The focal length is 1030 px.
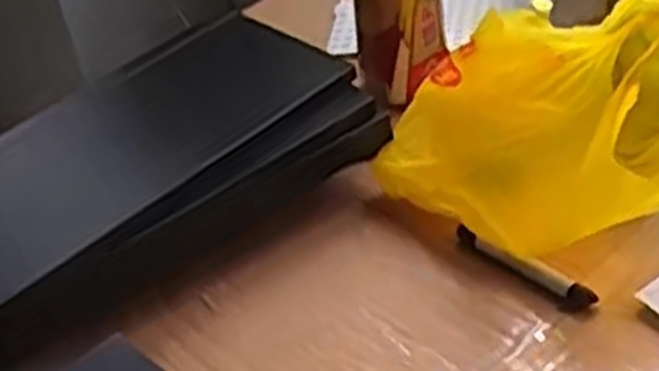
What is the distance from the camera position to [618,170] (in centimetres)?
60.3

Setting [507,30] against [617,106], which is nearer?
[617,106]

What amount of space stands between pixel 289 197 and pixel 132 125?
15.0 centimetres

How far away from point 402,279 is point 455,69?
15.3cm

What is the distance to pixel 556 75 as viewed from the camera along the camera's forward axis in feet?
2.163

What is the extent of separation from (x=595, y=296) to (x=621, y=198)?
67mm

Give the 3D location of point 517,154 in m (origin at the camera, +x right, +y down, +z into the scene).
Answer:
(0.125, -0.020, 0.680)

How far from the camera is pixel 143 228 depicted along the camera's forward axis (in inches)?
24.76

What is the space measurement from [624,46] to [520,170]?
0.363 feet

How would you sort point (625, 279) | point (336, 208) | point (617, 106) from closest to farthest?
point (617, 106) → point (625, 279) → point (336, 208)

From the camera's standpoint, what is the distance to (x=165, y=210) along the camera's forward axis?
0.629 meters

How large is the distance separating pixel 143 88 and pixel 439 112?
0.696 feet

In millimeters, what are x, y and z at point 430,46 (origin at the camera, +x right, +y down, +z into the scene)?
(79, -109, 795)

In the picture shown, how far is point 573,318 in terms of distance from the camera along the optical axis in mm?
630

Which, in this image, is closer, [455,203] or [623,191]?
[623,191]

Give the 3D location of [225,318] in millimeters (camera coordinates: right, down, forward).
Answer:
(-67, 86, 673)

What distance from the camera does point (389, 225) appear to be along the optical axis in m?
0.716

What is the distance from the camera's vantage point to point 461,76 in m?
0.704

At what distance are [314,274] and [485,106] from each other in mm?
162

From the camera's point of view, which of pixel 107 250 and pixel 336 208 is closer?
pixel 107 250

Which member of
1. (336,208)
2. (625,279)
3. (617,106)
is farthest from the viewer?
(336,208)

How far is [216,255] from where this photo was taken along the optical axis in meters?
0.685

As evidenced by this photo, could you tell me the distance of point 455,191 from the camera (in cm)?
69.8
